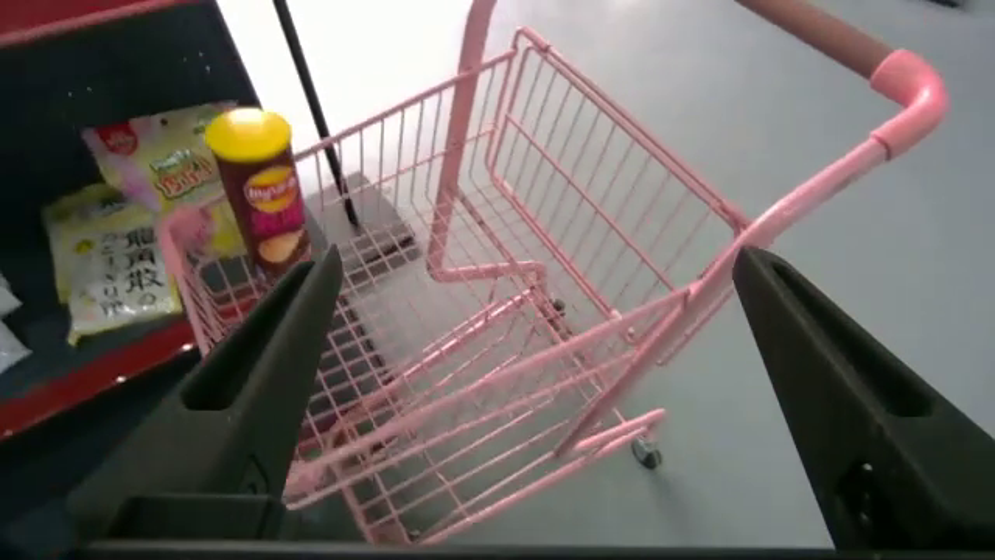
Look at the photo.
the yellow lid located at (246, 134) span across: 6.7 centimetres
lens-to-yellow lid located at (246, 134) distance: 43.2 centimetres
